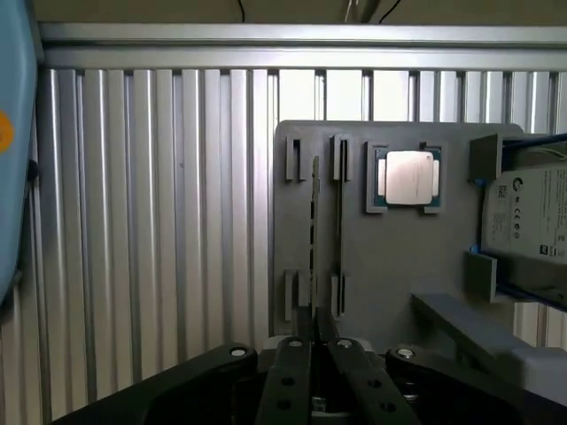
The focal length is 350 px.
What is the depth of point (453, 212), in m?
0.290
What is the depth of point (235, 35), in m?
0.285
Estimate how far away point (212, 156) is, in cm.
29.3
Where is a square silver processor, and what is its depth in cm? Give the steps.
Position in the image: (410, 179)
Edges: (411, 150), (411, 204)
Size in the image = 204 − 150 = 54 px
Actual size ≈ 4.2 cm
Distance from the camera = focal length × actual size / size in the image = 350 × 4.2 / 54 = 27.2 cm
